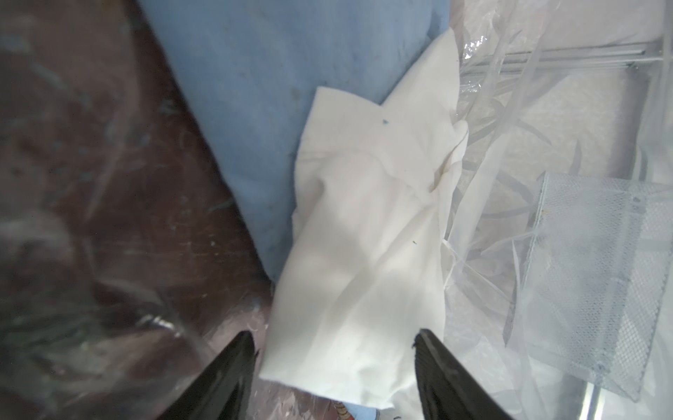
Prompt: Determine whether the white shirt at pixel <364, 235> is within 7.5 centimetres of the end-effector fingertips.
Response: Yes.

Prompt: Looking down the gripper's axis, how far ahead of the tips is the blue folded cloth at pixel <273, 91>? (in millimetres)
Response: 26 millimetres.

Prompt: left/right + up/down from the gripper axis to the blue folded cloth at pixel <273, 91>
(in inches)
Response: Left 0.8 inches, up 3.4 inches.

